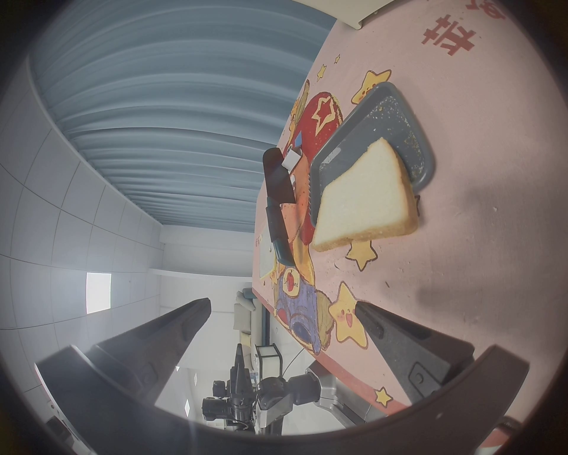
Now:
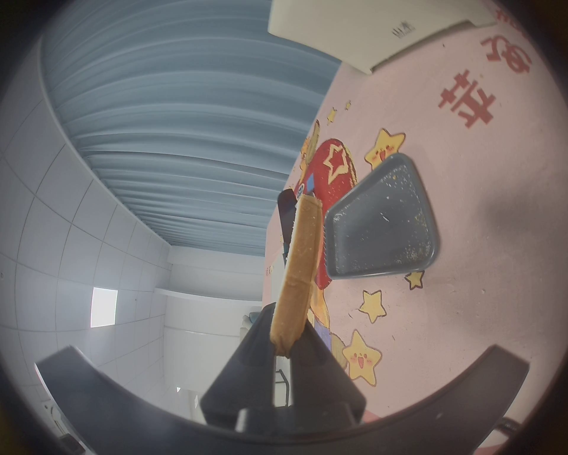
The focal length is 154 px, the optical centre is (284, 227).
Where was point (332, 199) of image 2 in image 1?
[318, 148]
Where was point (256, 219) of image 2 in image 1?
[247, 193]
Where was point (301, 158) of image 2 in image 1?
[291, 120]
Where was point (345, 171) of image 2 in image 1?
[332, 118]
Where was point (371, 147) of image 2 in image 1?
[358, 90]
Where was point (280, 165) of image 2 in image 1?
[270, 135]
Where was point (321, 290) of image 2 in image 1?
[306, 245]
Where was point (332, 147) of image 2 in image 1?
[320, 100]
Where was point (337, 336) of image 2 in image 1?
[322, 293]
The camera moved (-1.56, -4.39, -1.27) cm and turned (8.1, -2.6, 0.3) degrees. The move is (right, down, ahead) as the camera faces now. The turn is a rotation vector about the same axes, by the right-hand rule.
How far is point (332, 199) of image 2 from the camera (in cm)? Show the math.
Match in image 1: (318, 148)
Lens distortion: too large to triangulate
Estimated depth ≈ 25.1 cm
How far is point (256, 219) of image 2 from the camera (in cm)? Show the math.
Match in image 1: (247, 193)
Lens distortion: small
With the camera's turn undone = (247, 193) rotated by (-8.1, 2.6, -0.3) degrees = (255, 216)
Shift in y = 216 − 219 = -3 px, too small to triangulate
Estimated depth ≈ 198.3 cm
